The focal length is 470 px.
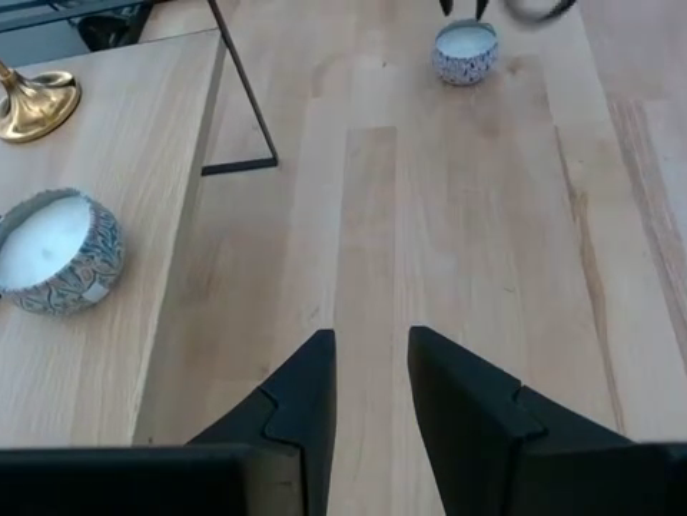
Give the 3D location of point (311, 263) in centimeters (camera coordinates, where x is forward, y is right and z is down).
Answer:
(39.1, -2.8, 0.4)

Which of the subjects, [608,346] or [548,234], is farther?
[548,234]

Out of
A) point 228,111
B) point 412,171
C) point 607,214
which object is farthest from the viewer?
point 228,111

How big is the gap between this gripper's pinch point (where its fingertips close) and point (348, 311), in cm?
25.5

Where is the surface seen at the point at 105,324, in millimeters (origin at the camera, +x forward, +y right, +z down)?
(222, -117, 33)

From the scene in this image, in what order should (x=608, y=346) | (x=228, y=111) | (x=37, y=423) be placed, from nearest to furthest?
(x=37, y=423) < (x=608, y=346) < (x=228, y=111)

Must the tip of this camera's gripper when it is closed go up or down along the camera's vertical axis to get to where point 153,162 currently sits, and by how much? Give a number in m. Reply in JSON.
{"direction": "up", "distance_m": 0.077}

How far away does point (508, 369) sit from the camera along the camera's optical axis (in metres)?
0.32

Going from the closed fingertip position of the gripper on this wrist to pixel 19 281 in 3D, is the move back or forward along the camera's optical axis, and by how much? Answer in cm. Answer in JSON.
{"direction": "forward", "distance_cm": 9.1}

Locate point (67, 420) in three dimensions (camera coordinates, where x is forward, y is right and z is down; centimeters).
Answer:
(20.0, -12.3, 7.3)

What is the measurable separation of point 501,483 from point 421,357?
1.30 inches

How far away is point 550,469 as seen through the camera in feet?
0.17

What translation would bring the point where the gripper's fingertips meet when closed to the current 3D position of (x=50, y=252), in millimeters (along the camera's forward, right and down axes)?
(98, -141, -23)

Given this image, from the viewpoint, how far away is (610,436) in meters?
0.06

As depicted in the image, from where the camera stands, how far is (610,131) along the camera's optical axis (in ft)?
1.33

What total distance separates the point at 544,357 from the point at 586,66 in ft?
0.97

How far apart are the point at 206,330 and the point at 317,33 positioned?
0.38m

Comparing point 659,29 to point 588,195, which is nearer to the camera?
point 588,195

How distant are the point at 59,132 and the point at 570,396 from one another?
38.3 cm

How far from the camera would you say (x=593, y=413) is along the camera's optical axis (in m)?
0.30

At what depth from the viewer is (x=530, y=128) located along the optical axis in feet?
1.39

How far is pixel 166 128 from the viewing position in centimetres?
28.7

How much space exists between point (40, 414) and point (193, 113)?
0.620 ft

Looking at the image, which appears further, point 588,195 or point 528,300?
point 588,195

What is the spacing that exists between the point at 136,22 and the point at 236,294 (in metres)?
0.47

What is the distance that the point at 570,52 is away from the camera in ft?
1.51

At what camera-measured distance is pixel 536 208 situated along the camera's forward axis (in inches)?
15.00
